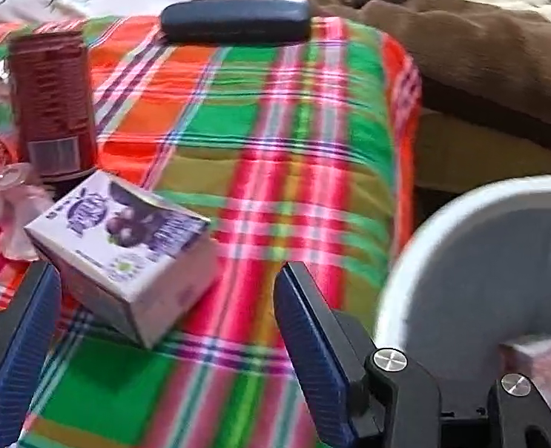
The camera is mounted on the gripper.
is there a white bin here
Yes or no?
yes
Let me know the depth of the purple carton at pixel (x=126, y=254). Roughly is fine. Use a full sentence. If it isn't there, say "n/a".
The purple carton at pixel (x=126, y=254) has a depth from the camera of 171 millimeters.
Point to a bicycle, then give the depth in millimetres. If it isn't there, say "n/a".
n/a
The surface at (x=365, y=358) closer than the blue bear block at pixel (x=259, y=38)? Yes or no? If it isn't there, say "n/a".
n/a
